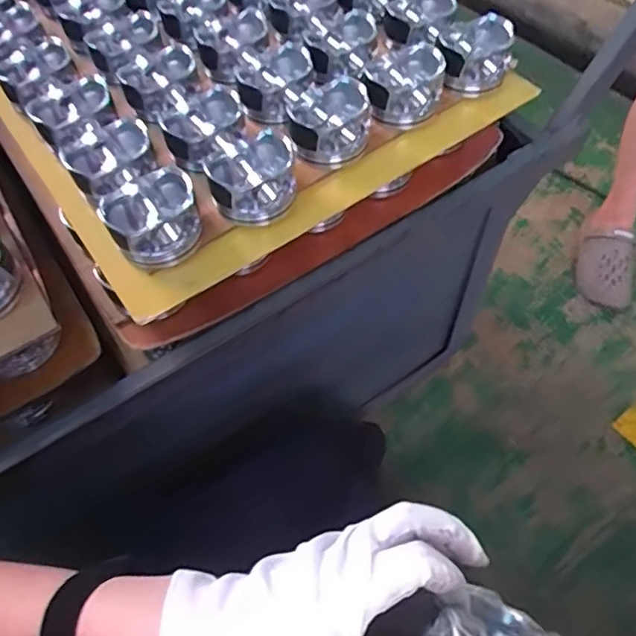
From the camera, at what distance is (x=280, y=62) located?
23.75 inches

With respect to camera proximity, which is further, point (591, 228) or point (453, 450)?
point (591, 228)

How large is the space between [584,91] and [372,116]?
0.852 ft

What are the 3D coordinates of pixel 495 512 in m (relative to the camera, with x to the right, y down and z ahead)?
(0.335, 0.367, 1.044)

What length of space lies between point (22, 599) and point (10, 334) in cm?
23.9

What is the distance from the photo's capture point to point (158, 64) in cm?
60.0

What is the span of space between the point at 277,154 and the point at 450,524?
381 millimetres

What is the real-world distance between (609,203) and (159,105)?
3.622ft

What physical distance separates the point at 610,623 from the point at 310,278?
33.94 inches

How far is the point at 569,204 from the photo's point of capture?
4.964 ft

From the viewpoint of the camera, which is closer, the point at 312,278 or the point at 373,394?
the point at 312,278

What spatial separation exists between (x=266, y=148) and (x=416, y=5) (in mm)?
275

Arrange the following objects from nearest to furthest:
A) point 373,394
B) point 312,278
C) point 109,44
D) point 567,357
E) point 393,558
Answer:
point 393,558
point 312,278
point 109,44
point 373,394
point 567,357

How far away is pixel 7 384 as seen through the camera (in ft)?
1.655

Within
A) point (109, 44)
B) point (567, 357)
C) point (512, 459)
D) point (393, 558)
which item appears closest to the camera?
point (393, 558)

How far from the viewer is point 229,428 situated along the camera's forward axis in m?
0.701

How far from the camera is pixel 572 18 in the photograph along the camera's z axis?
6.420 ft

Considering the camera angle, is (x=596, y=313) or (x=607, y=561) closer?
(x=607, y=561)

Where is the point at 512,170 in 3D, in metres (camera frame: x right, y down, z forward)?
(0.220, -0.166, 0.625)

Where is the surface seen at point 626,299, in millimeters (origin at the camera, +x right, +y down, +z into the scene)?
(714, -42, 1281)

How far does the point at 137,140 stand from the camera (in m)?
0.539

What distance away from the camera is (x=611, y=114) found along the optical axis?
1.499 meters

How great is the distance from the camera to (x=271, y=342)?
566 millimetres
